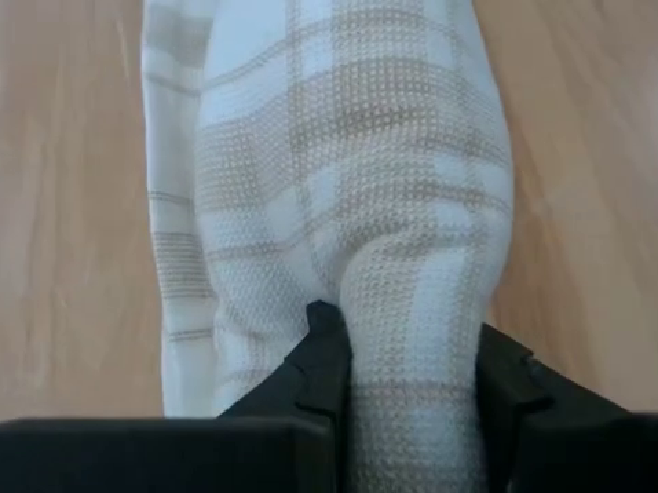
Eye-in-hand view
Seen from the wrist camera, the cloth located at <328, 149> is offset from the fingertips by 0.6 inches left.
